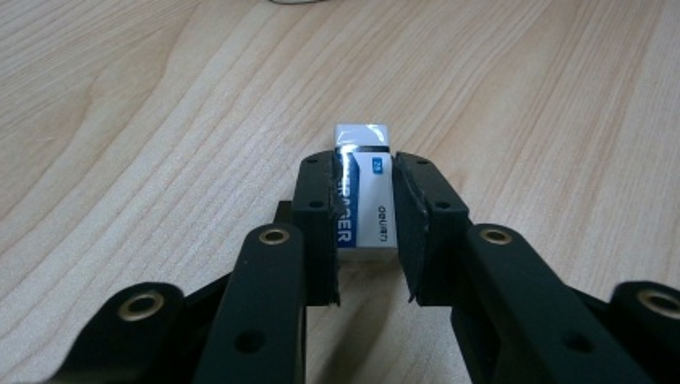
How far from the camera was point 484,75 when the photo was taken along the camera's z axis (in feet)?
0.48

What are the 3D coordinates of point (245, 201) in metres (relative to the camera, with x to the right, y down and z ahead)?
(-0.031, 0.003, 0.116)

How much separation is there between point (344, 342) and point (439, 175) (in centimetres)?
5.3

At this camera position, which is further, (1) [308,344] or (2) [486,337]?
(1) [308,344]

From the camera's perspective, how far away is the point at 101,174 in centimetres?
11.7

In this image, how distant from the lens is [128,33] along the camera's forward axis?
147mm

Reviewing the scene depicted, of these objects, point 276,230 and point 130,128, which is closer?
point 276,230

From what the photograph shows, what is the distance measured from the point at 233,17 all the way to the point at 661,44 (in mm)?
196

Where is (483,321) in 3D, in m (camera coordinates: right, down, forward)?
(0.028, 0.025, 0.069)

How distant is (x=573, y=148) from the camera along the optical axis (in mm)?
132

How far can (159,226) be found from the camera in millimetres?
110

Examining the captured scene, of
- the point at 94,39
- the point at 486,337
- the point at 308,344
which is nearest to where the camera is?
the point at 486,337

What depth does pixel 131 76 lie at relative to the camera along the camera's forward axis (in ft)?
0.45

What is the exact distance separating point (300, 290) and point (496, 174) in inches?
3.66

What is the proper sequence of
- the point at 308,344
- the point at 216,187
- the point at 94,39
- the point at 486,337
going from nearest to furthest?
the point at 486,337 < the point at 308,344 < the point at 216,187 < the point at 94,39

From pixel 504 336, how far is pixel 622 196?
10.2 cm

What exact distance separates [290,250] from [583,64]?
6.28 inches

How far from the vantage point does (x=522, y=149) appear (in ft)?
0.43

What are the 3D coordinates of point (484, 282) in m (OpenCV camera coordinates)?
(0.026, 0.017, 0.064)

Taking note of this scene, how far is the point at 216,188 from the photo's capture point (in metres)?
0.12

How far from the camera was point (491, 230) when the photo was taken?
2.93 inches

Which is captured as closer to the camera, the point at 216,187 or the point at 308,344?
the point at 308,344

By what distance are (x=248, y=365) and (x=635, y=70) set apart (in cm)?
19.4
